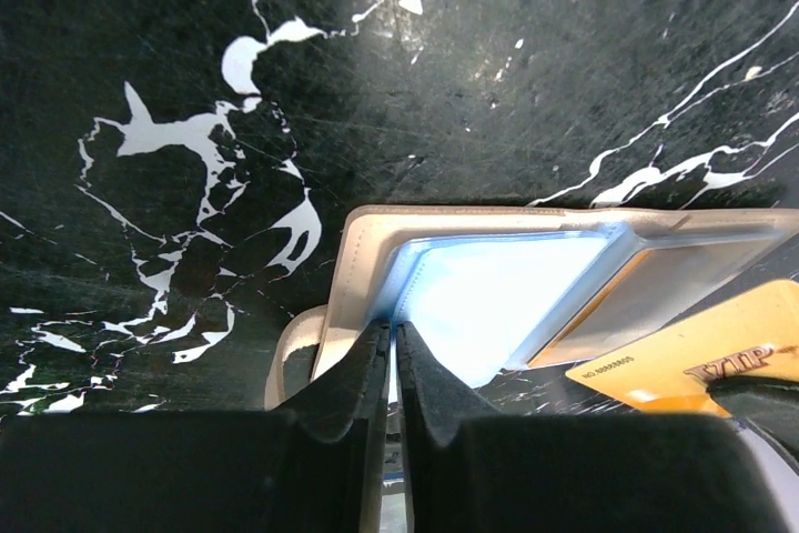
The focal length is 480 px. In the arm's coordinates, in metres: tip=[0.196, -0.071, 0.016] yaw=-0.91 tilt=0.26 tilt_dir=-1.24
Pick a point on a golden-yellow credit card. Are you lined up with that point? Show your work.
Golden-yellow credit card: at (780, 333)
Spot straight below the gripper: (385, 310)
Offset right in the image ≈ 0.099 m
Offset up in the image ≈ 0.019 m, after correcting for the viewing angle (in raw pixels, the point is below the landing spot)
Image right, in the arm's axes = (cos(yaw), sin(yaw)) = (cos(-0.91), sin(-0.91)) = (0.614, -0.790)
Image up, in the arm's axes = (-sin(yaw), cos(yaw)) = (0.790, 0.614)
Move = offset right · image right + offset up · image up = 0.099 · (0.614, -0.790) + 0.019 · (0.790, 0.614) = (0.076, -0.067) m
Target = tip + move = (0.196, -0.071) + (0.076, -0.067) = (0.272, -0.138) m
Distance to move = √(0.076² + (-0.067)²) = 0.101 m
Lined up (within 0.02 m)? 0.101 ≥ 0.02, so no
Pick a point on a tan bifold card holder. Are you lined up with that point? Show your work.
Tan bifold card holder: at (698, 247)
Spot straight below the gripper: (385, 310)
Offset right in the image ≈ 0.100 m
Offset up in the image ≈ 0.013 m
Image right, in the arm's axes = (cos(yaw), sin(yaw)) = (cos(-0.91), sin(-0.91)) = (0.614, -0.790)
Image up, in the arm's axes = (-sin(yaw), cos(yaw)) = (0.790, 0.614)
Move = offset right · image right + offset up · image up = 0.100 · (0.614, -0.790) + 0.013 · (0.790, 0.614) = (0.072, -0.071) m
Target = tip + move = (0.196, -0.071) + (0.072, -0.071) = (0.268, -0.142) m
Distance to move = √(0.072² + (-0.071)²) = 0.101 m
Lined up (within 0.02 m)? 0.101 ≥ 0.02, so no
